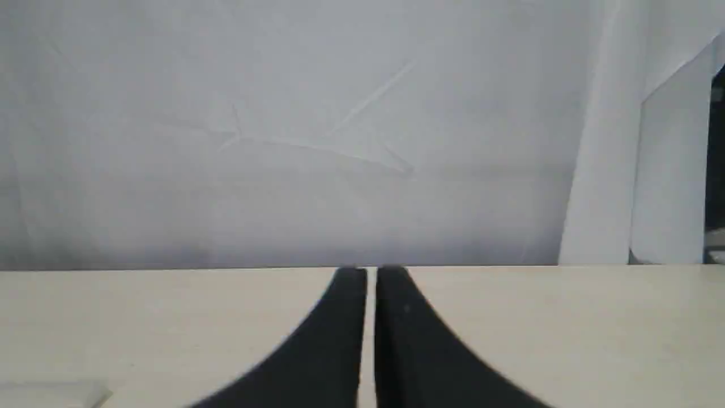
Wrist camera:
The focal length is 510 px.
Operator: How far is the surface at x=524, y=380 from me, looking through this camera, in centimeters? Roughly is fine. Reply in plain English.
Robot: Relative to the camera, the surface at x=524, y=380 sits at a depth of 48 cm.
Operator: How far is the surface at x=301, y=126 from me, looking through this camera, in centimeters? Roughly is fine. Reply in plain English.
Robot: Relative to the camera, the surface at x=301, y=126 sits at a depth of 72 cm.
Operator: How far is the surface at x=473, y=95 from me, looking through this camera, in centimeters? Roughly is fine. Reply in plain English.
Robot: Relative to the camera, the surface at x=473, y=95 sits at a depth of 71 cm.
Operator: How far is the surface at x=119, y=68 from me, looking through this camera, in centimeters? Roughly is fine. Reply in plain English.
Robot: Relative to the camera, the surface at x=119, y=68 sits at a depth of 69 cm.
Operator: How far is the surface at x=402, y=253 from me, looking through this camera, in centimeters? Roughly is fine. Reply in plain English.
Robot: Relative to the camera, the surface at x=402, y=253 sits at a depth of 77 cm.
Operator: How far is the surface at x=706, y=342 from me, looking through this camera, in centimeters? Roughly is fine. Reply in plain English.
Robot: Relative to the camera, the surface at x=706, y=342 sits at a depth of 54 cm.
